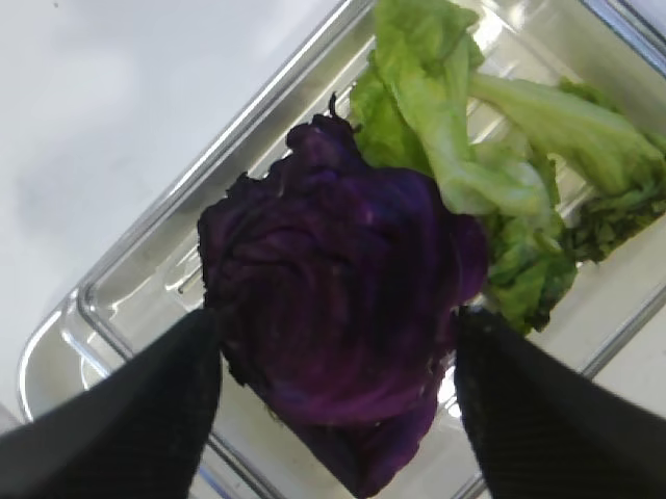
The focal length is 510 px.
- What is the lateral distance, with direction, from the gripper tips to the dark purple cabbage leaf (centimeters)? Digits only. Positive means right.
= 0.1
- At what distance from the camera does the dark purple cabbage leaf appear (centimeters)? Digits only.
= 16.4
